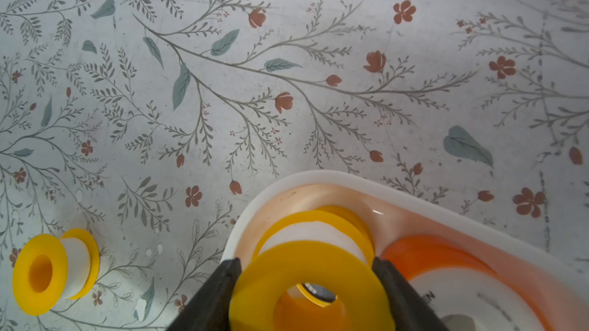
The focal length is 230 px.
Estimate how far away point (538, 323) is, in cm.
9.5
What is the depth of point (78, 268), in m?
0.197
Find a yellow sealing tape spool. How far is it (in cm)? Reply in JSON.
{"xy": [279, 323], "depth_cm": 7.9}
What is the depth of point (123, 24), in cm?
23.6
